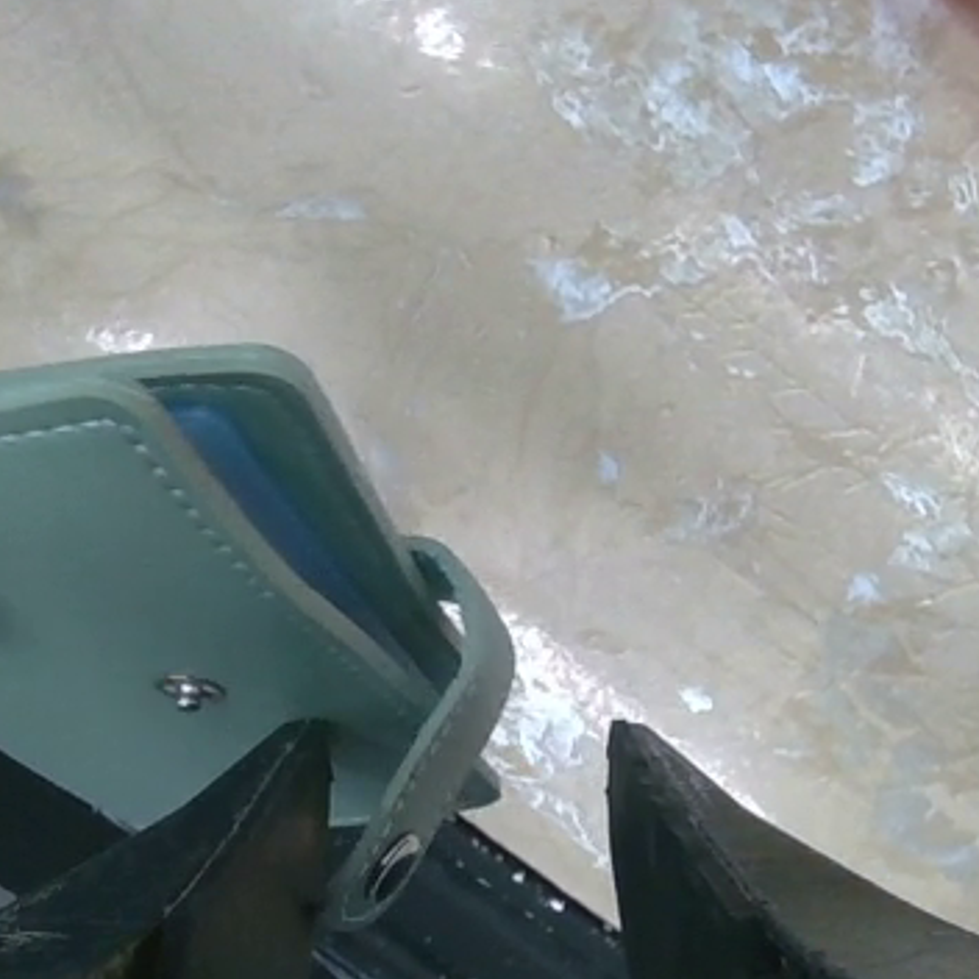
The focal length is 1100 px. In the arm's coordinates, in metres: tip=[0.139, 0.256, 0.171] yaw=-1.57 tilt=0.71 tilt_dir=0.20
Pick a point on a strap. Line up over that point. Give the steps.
Strap: pixel (418, 796)
Where the gripper would land: (465, 749)
Gap right in the picture ~ -0.003 m
Gap up in the picture ~ -0.002 m
Picture right, in the arm's axes = (cos(yaw), sin(yaw)) = (cos(-1.57), sin(-1.57)) = (0.001, -1.000)
Picture up, in the arm's axes = (-sin(yaw), cos(yaw)) = (1.000, 0.001)
Move = gap right * picture right + gap up * picture up = -0.003 * (0.001, -1.000) + (-0.002) * (1.000, 0.001) = (-0.002, 0.003) m
Goal = tip + move = (0.139, 0.256) + (-0.002, 0.003) = (0.137, 0.259) m
Length of the move = sqrt((-0.002)**2 + 0.003**2) = 0.004 m
Lined up before moving (within 0.02 m)? 0.004 < 0.02, so yes
